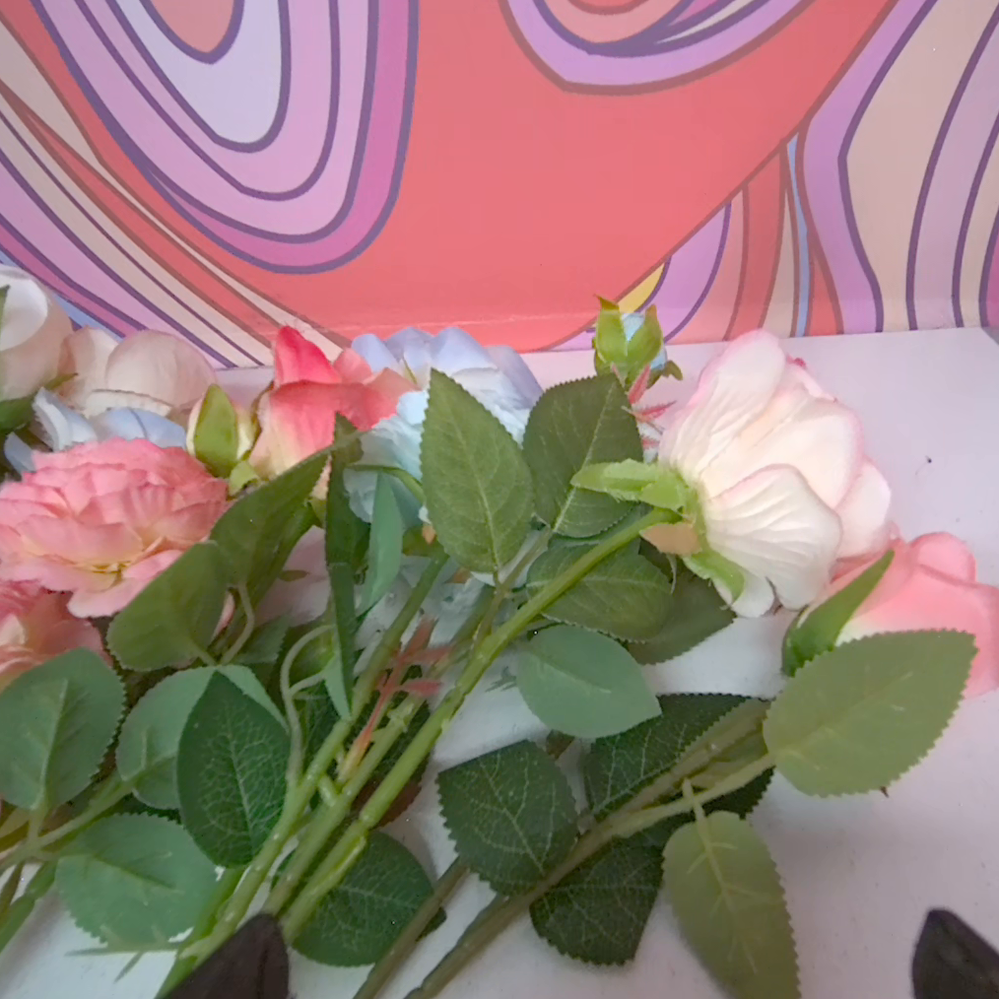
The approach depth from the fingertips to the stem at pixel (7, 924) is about 50 millimeters.
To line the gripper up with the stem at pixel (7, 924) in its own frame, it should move 142 millimeters left and 59 millimeters down.
